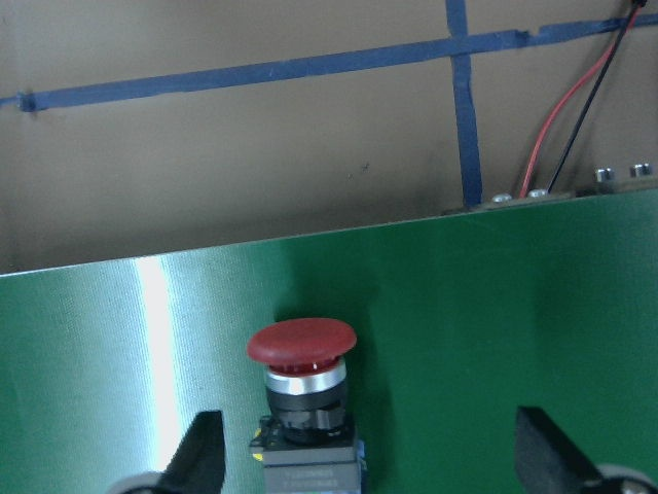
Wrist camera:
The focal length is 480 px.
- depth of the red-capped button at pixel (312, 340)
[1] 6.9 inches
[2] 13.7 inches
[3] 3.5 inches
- [1] 6.9 inches
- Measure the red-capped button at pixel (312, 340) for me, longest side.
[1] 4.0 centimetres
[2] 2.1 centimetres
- [1] 4.0 centimetres
